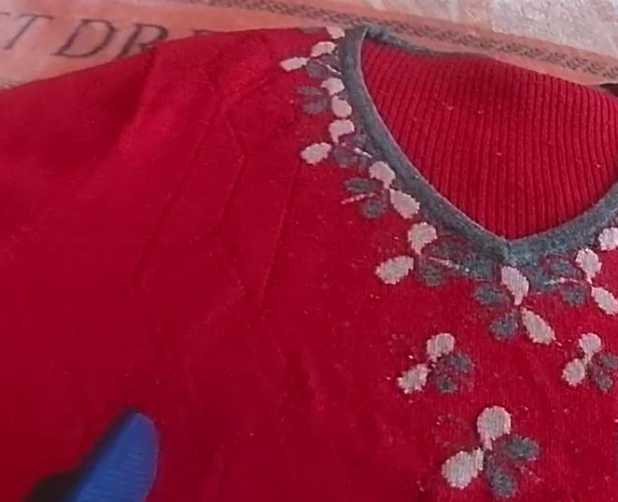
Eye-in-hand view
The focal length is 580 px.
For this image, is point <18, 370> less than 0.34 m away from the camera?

Yes.

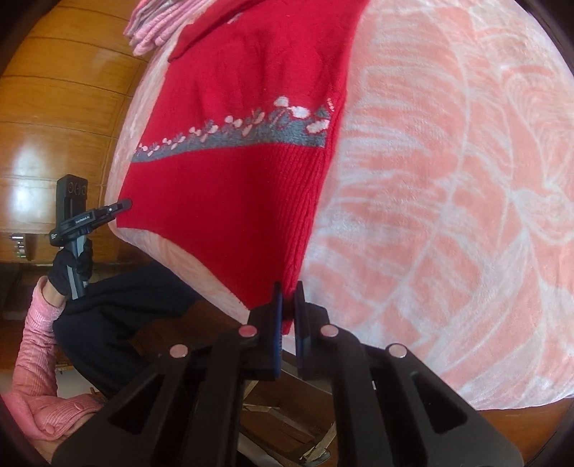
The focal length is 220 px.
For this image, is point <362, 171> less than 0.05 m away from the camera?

No.

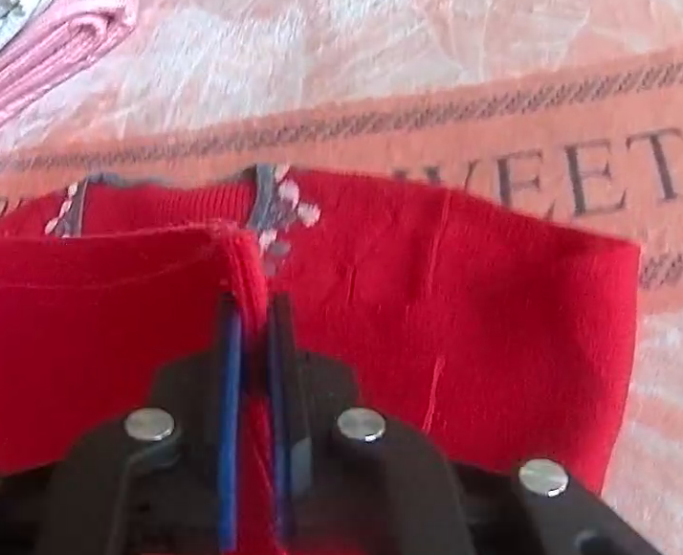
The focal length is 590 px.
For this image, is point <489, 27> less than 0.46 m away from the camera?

Yes.

